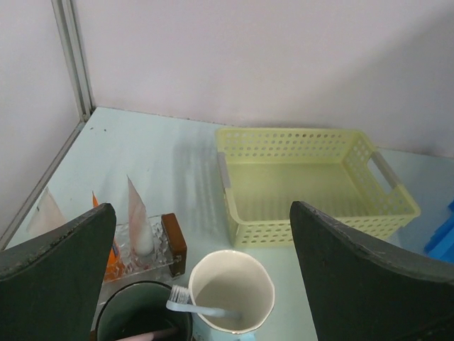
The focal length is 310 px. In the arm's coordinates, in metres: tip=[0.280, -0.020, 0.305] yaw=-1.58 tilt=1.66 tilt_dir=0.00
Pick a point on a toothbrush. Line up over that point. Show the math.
Toothbrush: at (176, 305)
Spot straight below the gripper: (191, 307)
Error right in the picture ≈ -0.011 m
Error up in the picture ≈ -0.004 m
Picture right, in the arm's axes = (cos(yaw), sin(yaw)) = (cos(-1.58), sin(-1.58)) = (-0.009, -1.000)
Picture up, in the arm's axes = (-sin(yaw), cos(yaw)) = (1.000, -0.009)
Move = error right × picture right + error up × picture up = -0.011 × (-0.009, -1.000) + (-0.004) × (1.000, -0.009) = (-0.004, 0.011) m
Goal = tip + move = (0.280, -0.020) + (-0.004, 0.011) = (0.276, -0.009) m
Length of the move = √((-0.004)² + 0.011²) = 0.012 m
Lined up to begin with (within 0.02 m)? 0.012 < 0.02, so yes
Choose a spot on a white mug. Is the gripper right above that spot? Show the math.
White mug: at (230, 285)
Spot straight below the gripper: (191, 307)
Error right in the picture ≈ 0.045 m
Error up in the picture ≈ 0.057 m
Picture right, in the arm's axes = (cos(yaw), sin(yaw)) = (cos(-1.58), sin(-1.58)) = (-0.009, -1.000)
Picture up, in the arm's axes = (-sin(yaw), cos(yaw)) = (1.000, -0.009)
Move = error right × picture right + error up × picture up = 0.045 × (-0.009, -1.000) + 0.057 × (1.000, -0.009) = (0.057, -0.046) m
Goal = tip + move = (0.280, -0.020) + (0.057, -0.046) = (0.337, -0.066) m
Length of the move = √(0.057² + (-0.046)²) = 0.073 m
Lined up (within 0.02 m)? 0.073 ≥ 0.02, so no
